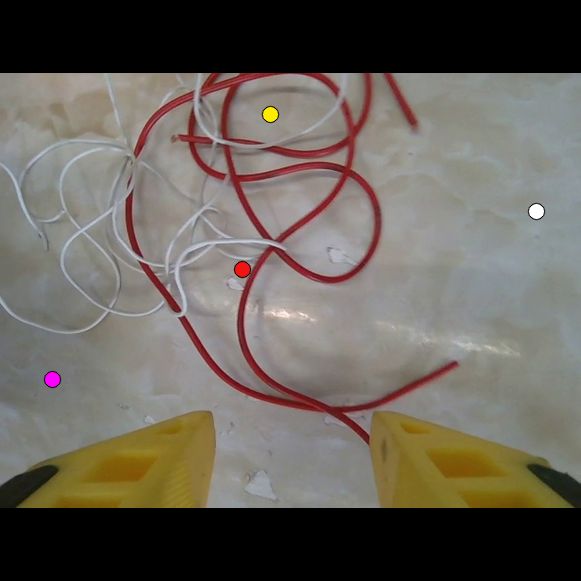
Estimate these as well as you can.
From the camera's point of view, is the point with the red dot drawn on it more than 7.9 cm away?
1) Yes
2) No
1
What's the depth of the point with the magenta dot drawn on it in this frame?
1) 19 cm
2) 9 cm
1
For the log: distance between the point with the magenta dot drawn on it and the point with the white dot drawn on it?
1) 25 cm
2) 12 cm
1
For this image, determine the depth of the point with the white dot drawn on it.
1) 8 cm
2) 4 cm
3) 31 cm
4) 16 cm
4
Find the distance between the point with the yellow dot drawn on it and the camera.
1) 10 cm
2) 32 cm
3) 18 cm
3
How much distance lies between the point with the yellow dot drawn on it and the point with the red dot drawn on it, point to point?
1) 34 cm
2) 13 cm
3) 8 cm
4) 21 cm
3
